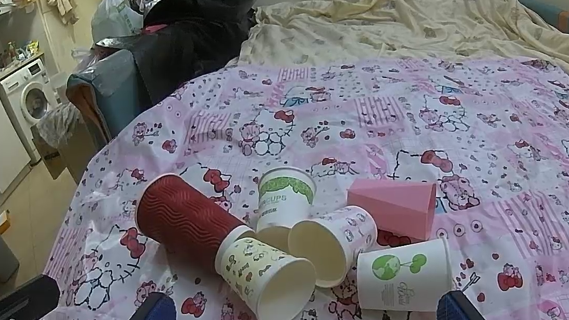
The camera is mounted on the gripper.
The spot occupied by the chair at 195,34 is where the green-and-white cup at 283,200 needs to end up; what move in the camera's left/right, up/down and forward/back directions gets it there?
Left: 0.374m, up: 0.600m, forward: 0.645m

Is the width of the pink box at 394,206 larger than 0.05m?
Yes

To get the chair at 195,34 over to the pink patterned cup at 332,240, would it have to move closer to the camera or farther from the camera?
Closer

Express, in the camera's frame, the shift needed to bring the chair at 195,34 to the location of the pink box at 394,206: left/right, up/down, forward/back.
Right: 0.492m, down: 0.606m, back: 0.657m

Reply with right or left: which side of the pink box at 394,206 is the long red ribbed cup at 186,218 on in the image?
Left

Assuming the long red ribbed cup at 186,218 stays put, should the chair at 195,34 be carried down or up in the picture to reach it?
Down

Which side of the image would the yellow patterned cup at 262,276 move toward on its way to the pink box at 394,206, the left or the right?
Right

right or left: where does the long red ribbed cup at 186,218 have to go to get to the pink patterned cup at 332,240?
Right

